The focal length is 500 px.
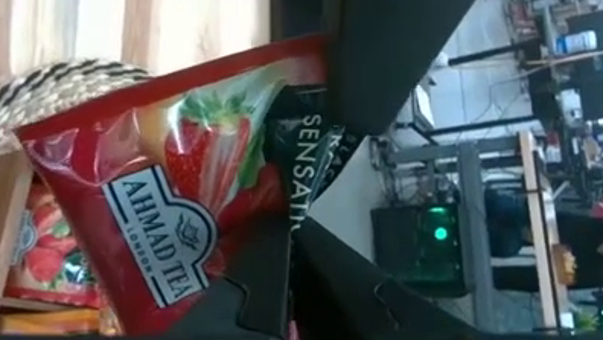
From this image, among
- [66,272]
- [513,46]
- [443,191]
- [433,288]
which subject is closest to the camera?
[66,272]

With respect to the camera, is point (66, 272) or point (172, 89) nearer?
point (172, 89)

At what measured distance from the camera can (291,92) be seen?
0.099m

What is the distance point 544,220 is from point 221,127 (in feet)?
9.135

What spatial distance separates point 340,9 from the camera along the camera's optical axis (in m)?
0.086

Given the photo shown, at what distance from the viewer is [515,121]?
3223mm

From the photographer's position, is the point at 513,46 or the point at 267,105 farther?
the point at 513,46

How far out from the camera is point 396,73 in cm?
9.4

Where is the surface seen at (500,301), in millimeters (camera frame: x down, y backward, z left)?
(680, -2747, -1024)

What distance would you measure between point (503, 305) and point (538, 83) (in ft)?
4.290

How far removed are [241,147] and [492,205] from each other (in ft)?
9.589

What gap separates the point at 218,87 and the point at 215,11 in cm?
45.0

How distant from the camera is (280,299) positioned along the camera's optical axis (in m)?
0.069

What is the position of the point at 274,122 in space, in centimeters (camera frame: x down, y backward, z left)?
(-1.0, -10.0, 0.6)

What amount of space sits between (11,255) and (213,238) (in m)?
0.201

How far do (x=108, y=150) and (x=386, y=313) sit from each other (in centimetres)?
5.9

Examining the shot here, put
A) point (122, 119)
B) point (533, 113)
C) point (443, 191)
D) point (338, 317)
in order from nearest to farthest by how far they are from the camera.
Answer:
point (338, 317) → point (122, 119) → point (443, 191) → point (533, 113)

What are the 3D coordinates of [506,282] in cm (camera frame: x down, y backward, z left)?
(58.9, -276.5, -106.3)

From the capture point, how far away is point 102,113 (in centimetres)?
9.1

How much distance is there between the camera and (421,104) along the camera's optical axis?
3.500 meters

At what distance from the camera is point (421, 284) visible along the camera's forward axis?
2.684 meters

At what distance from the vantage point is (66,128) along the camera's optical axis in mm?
89

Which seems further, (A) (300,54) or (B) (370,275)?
(A) (300,54)
